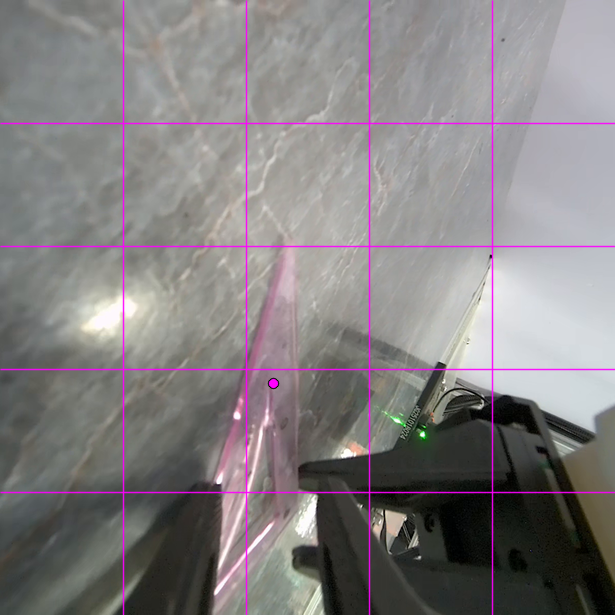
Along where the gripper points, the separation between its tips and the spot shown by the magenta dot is 2 centimetres.
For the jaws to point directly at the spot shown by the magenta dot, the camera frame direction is up.
